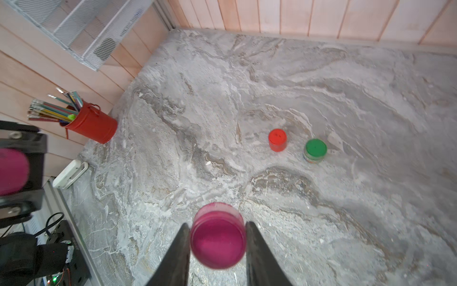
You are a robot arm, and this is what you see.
the red cup at x=276, y=136 width, estimated ... 3.2 centimetres
the pink lid at x=218, y=232 grip opening ... 2.9 centimetres
depth at the red cup at x=276, y=136 ... 30.0 centimetres
farther from viewpoint the pink lid at x=218, y=232 vs the green jar at x=315, y=151 ... the green jar
